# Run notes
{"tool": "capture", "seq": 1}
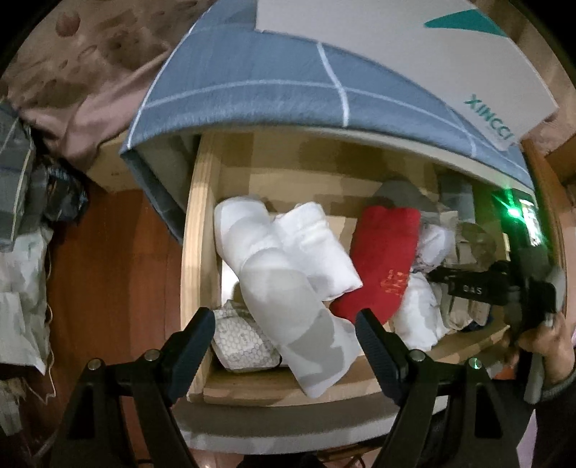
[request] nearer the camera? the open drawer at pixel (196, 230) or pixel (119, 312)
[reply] The closer one is the open drawer at pixel (196, 230).
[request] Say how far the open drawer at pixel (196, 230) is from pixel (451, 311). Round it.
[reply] Somewhere around 11 inches.
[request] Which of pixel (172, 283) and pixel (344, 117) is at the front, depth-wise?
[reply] Pixel (344, 117), by the look of it.
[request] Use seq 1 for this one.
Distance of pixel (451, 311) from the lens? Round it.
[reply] 8 inches from the camera.
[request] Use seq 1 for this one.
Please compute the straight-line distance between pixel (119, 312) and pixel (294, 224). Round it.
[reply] It's about 23 inches.
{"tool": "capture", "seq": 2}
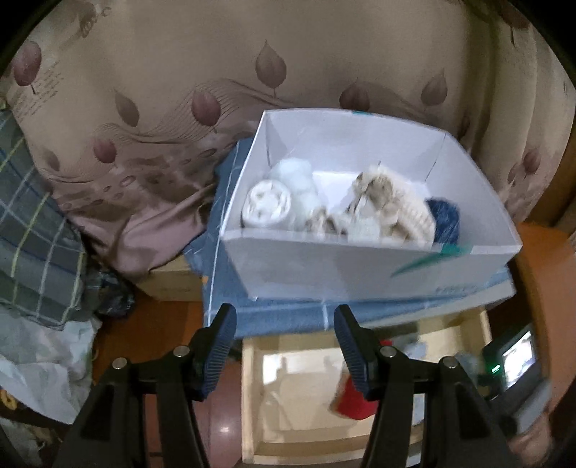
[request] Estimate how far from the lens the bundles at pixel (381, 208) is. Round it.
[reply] 10 inches or so.
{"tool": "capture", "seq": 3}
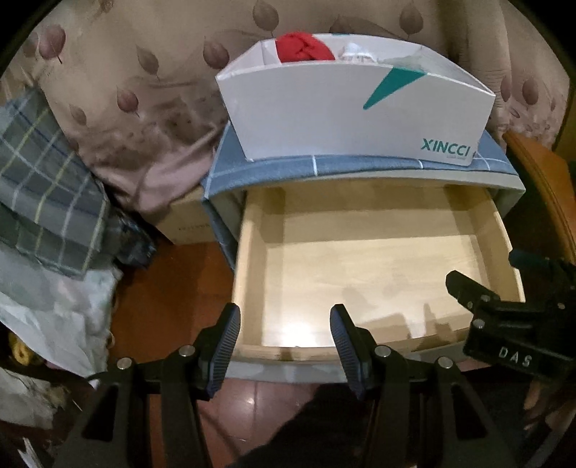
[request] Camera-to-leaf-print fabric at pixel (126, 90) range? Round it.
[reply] Roughly 14 inches from the viewpoint.
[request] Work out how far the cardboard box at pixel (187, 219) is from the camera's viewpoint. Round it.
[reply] Approximately 25 inches.
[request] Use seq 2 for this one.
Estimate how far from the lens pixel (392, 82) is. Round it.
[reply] Roughly 10 inches.
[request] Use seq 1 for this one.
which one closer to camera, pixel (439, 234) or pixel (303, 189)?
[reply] That would be pixel (439, 234).
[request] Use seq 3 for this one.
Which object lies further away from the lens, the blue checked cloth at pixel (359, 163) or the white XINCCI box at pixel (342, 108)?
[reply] That would be the blue checked cloth.
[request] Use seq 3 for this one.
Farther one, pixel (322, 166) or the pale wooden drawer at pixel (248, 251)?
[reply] The pale wooden drawer at pixel (248, 251) is farther.
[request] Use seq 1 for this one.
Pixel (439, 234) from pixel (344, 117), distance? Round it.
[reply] Close to 6 inches.
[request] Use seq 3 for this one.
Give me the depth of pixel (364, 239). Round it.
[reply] 13 inches from the camera.
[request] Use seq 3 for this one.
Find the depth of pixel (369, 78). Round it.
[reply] It's about 6 inches away.
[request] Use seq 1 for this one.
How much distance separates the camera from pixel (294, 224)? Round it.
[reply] Looks like 7 inches.
